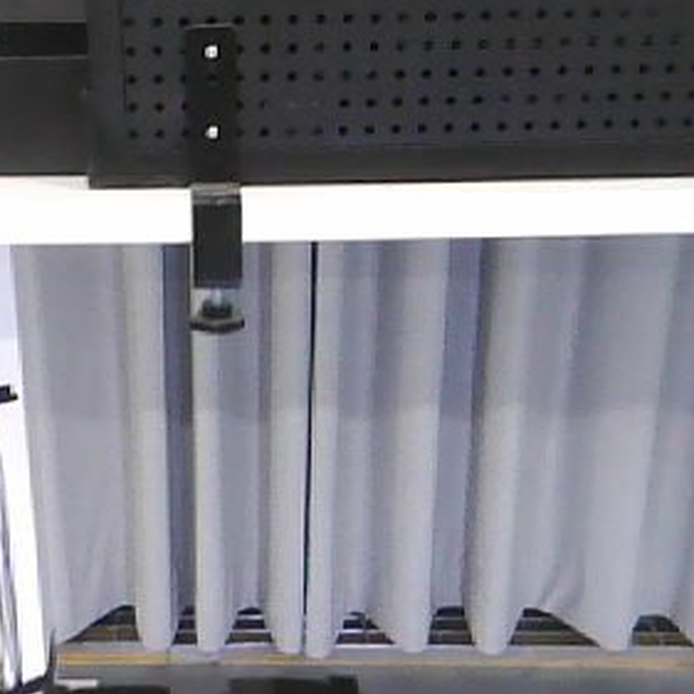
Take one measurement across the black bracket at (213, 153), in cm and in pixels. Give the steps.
Physical size ≈ 18.4 cm
Opposite edges: (211, 25), (218, 331)
Size in pixels = sqrt((218 - 211)^2 + (331 - 25)^2) = 306 px
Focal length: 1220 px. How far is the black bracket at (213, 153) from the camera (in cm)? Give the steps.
Distance = focal length * physical size / size in pixels = 1220 * 18.4 / 306 = 73.4 cm
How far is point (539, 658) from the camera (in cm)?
172.7
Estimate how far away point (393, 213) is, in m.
0.743
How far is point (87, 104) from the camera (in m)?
0.740
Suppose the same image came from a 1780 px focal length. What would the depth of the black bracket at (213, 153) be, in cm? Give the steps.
Distance = focal length * physical size / size in pixels = 1780 * 18.4 / 306 = 107.0 cm
